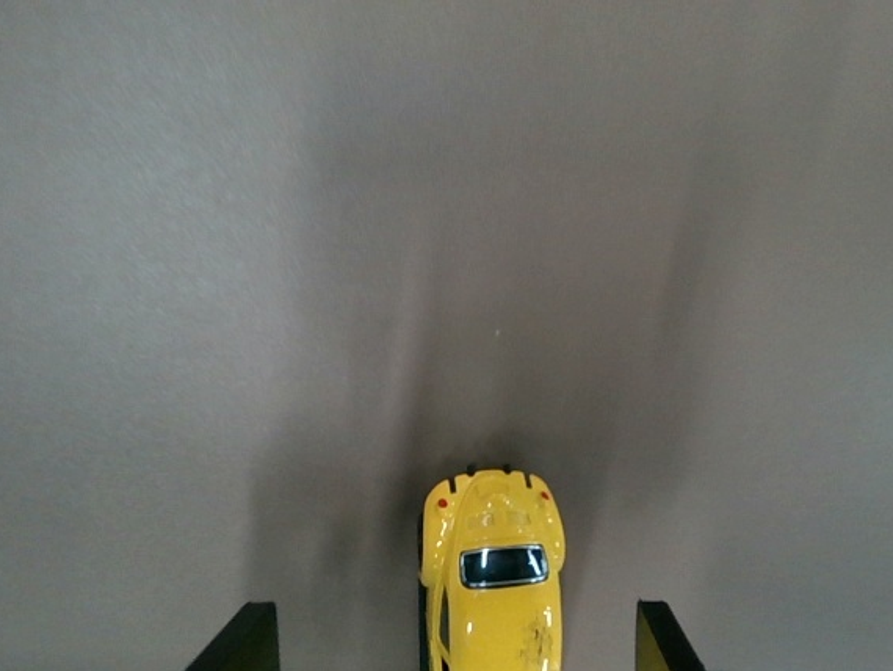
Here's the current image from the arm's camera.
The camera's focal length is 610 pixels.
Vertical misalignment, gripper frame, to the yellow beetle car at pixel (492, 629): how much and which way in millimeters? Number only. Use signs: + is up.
-6

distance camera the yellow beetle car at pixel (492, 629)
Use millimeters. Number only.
168

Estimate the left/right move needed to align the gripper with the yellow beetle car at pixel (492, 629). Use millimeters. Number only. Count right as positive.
9

